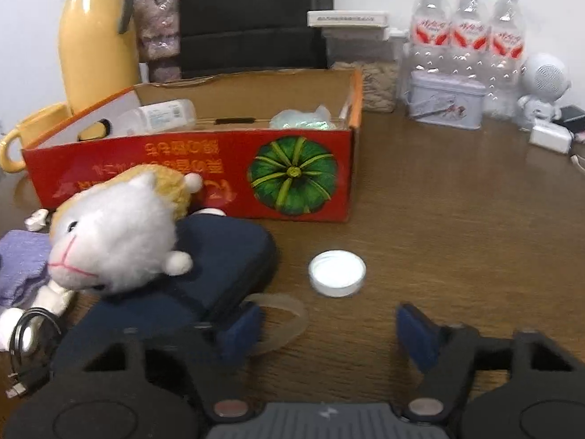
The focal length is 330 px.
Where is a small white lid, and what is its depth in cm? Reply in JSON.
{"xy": [338, 272], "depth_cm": 18.5}
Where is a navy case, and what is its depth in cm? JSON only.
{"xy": [188, 288], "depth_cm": 14.5}
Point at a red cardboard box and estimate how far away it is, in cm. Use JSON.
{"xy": [228, 161], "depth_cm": 21.2}
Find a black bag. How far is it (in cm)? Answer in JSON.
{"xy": [255, 2], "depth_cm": 41.2}
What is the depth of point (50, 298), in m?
0.151
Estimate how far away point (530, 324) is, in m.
0.161
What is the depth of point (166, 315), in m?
0.131
